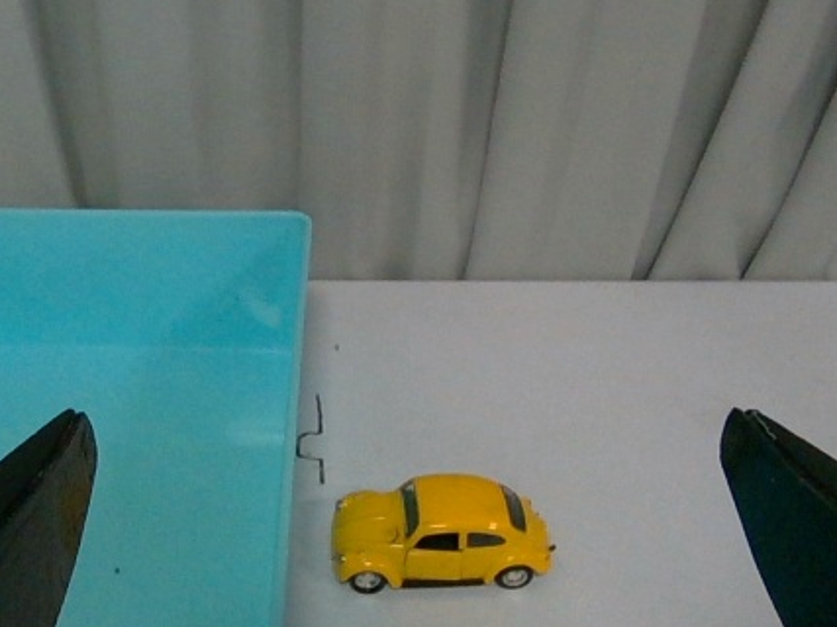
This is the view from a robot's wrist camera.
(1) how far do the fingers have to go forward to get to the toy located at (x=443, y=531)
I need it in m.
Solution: Approximately 0.168 m.
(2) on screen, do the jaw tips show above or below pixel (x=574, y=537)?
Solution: In the 2D image, the jaw tips are above pixel (x=574, y=537).
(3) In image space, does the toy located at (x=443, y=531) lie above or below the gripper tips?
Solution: In the picture, the toy located at (x=443, y=531) is below the gripper tips.
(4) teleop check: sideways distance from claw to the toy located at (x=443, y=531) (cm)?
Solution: Looks like 4.5 cm to the right.
